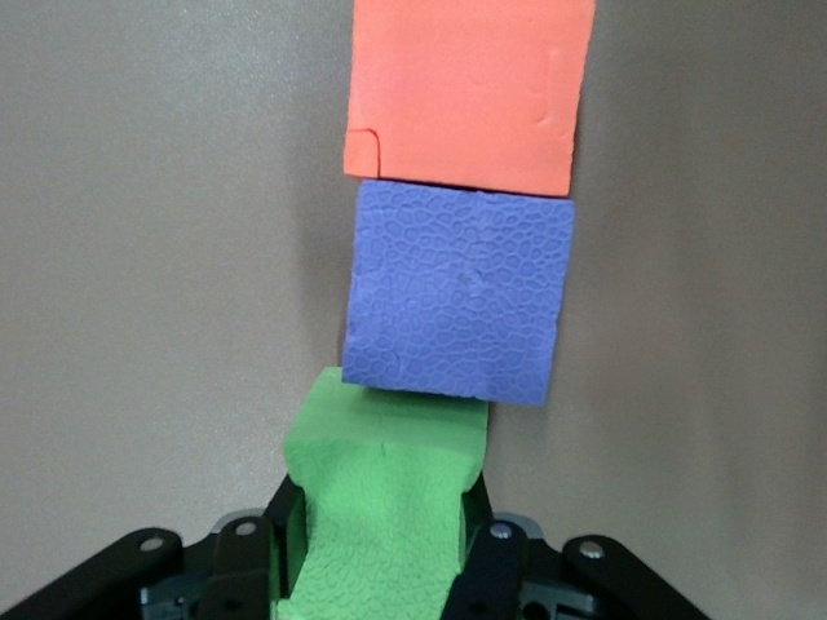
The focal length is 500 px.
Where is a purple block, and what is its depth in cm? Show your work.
Position in the image: (458, 283)
Edge pixels: (352, 281), (560, 303)
Size in pixels = sqrt((560 - 352)^2 + (303 - 281)^2) = 209 px
Physical size ≈ 5.8 cm
Depth = focal length * physical size / size in pixels = 500 * 5.8 / 209 = 13.9 cm
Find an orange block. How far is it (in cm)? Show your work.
Position in the image: (467, 84)
Edge pixels: (352, 83), (577, 98)
Size in pixels = sqrt((577 - 352)^2 + (98 - 83)^2) = 225 px
Physical size ≈ 5.9 cm
Depth = focal length * physical size / size in pixels = 500 * 5.9 / 225 = 13.1 cm
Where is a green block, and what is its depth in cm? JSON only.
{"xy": [385, 464], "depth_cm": 13.4}
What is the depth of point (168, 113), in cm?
18.1
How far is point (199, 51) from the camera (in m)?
0.178
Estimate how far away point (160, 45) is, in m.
0.177
